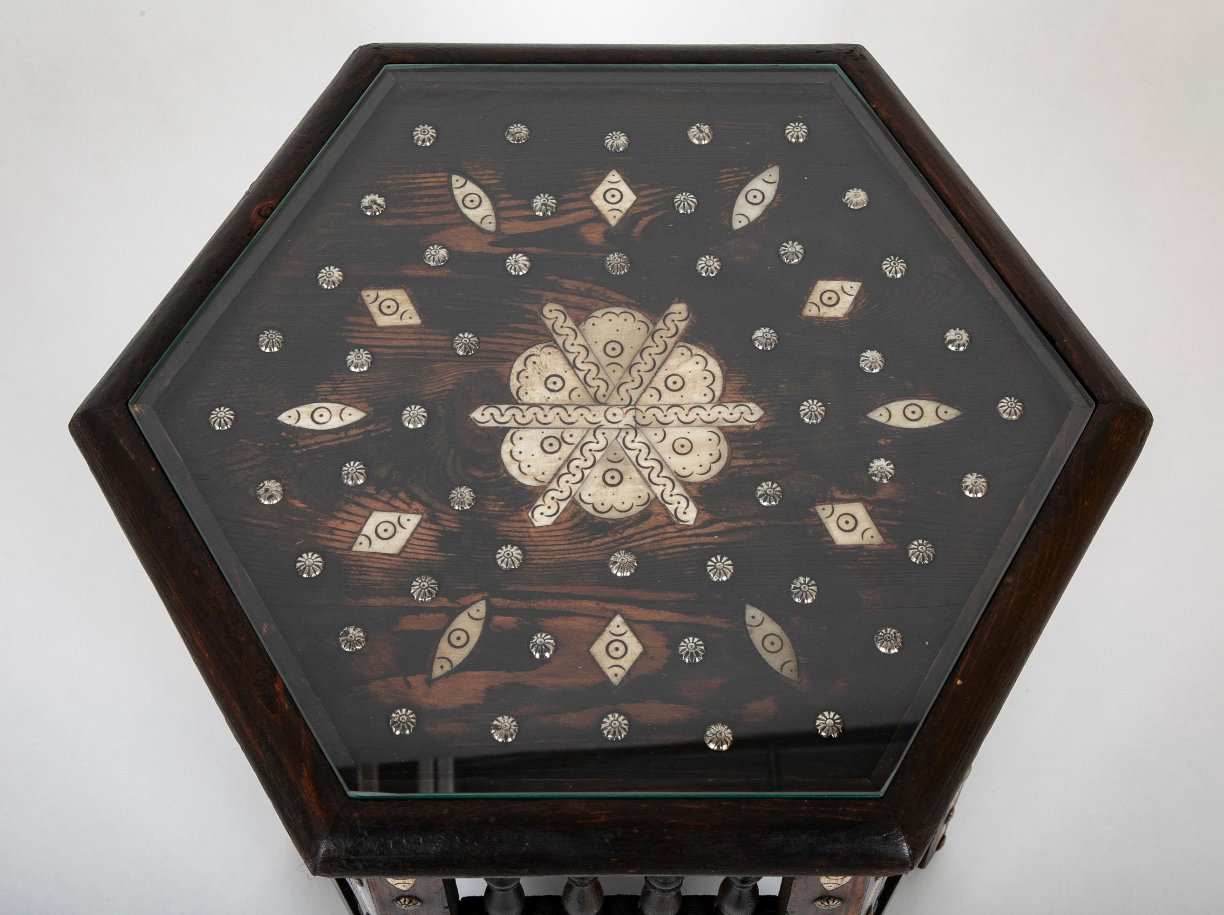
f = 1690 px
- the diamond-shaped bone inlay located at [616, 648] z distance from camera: 76 centimetres
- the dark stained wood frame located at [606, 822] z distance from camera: 71 centimetres
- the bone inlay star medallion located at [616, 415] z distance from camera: 81 centimetres
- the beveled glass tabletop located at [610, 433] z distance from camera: 81 centimetres
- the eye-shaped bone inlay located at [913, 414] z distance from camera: 81 centimetres
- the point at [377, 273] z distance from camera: 84 centimetres
